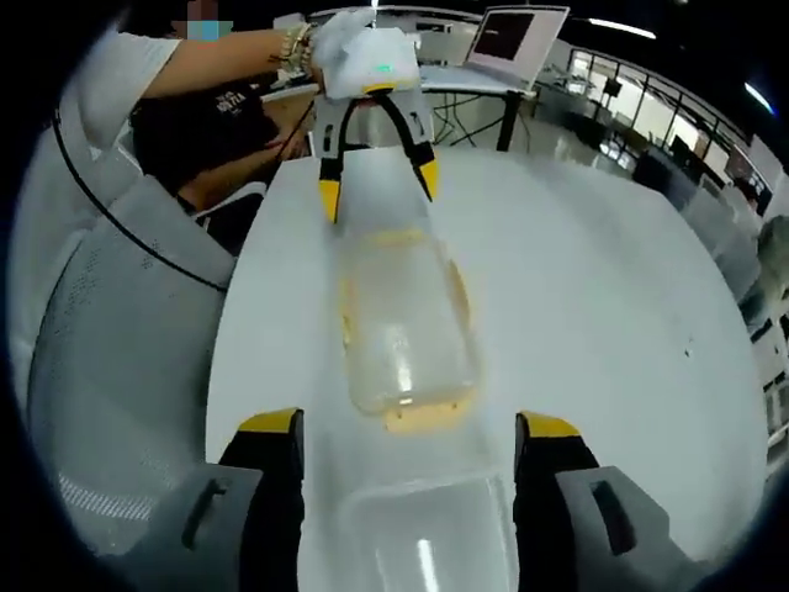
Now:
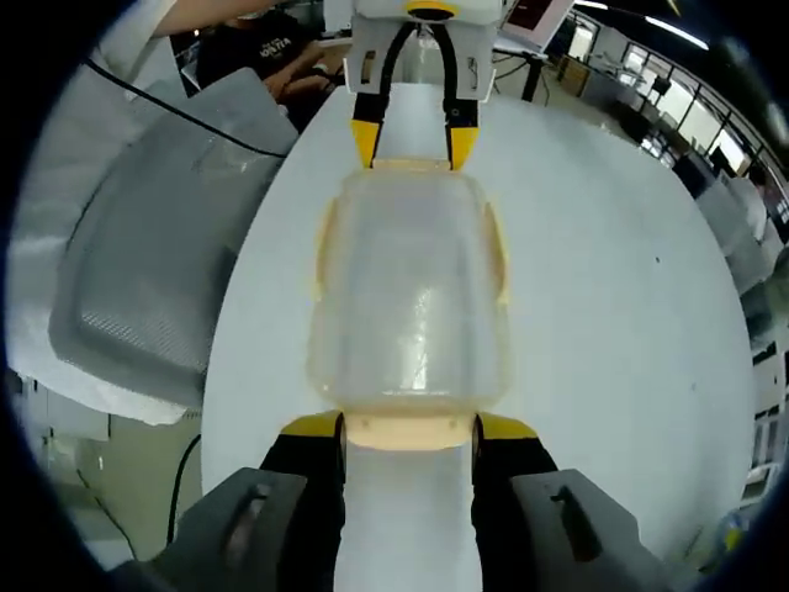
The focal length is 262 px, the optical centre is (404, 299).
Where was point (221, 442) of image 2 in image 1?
out of view
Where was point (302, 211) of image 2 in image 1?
hidden
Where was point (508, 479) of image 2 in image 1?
on the gripper
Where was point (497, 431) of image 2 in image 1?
on the gripper
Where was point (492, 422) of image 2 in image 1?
on the gripper
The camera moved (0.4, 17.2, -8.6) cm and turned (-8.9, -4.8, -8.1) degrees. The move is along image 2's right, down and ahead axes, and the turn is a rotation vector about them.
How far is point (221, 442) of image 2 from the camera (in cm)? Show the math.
Match in image 1: out of view, so can't triangulate
Depth ~ 16.7 cm
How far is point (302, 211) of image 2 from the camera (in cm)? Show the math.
Match in image 1: hidden, so can't triangulate
Depth ~ 27.6 cm
